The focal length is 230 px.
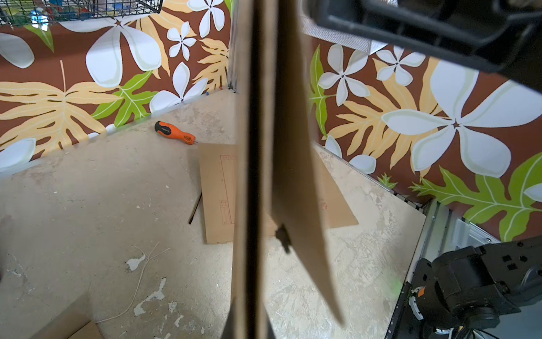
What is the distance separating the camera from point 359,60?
1.999ft

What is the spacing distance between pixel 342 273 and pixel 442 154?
372 mm

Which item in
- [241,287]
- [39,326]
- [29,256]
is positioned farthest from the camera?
[29,256]

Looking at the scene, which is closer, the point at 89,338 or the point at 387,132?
the point at 89,338

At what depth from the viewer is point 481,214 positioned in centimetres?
59.8

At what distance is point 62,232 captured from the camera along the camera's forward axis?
1.226 ft

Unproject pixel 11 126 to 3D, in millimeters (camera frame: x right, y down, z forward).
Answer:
(-530, -82, 424)

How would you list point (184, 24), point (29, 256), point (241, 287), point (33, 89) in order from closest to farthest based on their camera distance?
point (241, 287), point (29, 256), point (33, 89), point (184, 24)

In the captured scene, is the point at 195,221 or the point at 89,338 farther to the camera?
the point at 195,221

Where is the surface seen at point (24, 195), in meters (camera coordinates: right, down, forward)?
(-0.478, 0.046, 0.402)

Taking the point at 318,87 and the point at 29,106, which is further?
the point at 318,87

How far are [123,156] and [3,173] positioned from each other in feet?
0.762

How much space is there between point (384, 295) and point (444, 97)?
16.00 inches

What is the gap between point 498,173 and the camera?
21.32 inches

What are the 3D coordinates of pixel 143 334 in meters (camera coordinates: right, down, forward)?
(-0.184, 0.220, 0.308)

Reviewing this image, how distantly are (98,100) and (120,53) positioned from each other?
119 millimetres

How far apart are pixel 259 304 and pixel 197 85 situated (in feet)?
2.621

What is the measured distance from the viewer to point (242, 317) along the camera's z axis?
7.7 centimetres

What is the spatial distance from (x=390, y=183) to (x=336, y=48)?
385mm

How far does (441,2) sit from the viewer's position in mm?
90

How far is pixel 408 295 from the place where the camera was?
0.447m

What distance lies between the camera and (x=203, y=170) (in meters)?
0.505

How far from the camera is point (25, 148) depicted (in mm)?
460
